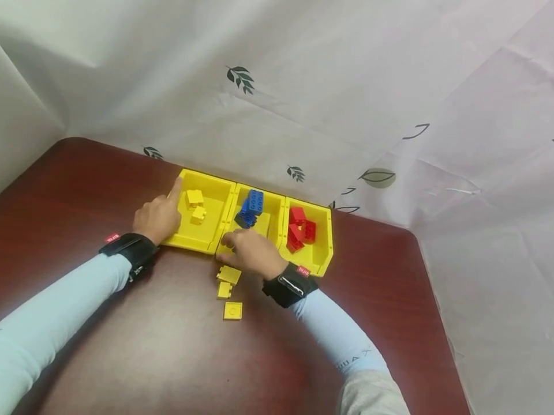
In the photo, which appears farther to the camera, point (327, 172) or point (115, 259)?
point (327, 172)

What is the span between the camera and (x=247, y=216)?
604 millimetres

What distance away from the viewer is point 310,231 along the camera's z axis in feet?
2.21

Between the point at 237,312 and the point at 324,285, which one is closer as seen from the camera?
the point at 237,312

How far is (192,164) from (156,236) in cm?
28.6

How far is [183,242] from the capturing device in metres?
0.52

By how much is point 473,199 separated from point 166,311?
731 millimetres

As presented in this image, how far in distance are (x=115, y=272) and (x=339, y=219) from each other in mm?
588

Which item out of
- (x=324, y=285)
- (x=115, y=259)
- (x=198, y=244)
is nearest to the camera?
(x=115, y=259)

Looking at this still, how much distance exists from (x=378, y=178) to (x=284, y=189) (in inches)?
9.66

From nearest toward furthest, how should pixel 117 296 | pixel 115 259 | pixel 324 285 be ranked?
pixel 115 259
pixel 117 296
pixel 324 285

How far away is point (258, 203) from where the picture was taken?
0.59 meters

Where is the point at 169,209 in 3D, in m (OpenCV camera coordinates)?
(-0.193, 0.004, 0.491)

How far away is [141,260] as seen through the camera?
421mm

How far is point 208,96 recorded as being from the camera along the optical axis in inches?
20.26

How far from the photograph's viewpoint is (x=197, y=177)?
1.968 ft

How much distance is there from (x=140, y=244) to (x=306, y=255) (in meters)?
0.37

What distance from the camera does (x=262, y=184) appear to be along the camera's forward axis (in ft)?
2.35

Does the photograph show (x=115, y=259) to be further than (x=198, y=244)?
No

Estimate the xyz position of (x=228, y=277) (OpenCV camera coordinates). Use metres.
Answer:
(-0.096, 0.154, 0.534)

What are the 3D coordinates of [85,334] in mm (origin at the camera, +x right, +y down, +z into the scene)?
(-287, 212, 415)

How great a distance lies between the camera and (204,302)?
1.646ft

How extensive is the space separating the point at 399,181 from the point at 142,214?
58.6 cm
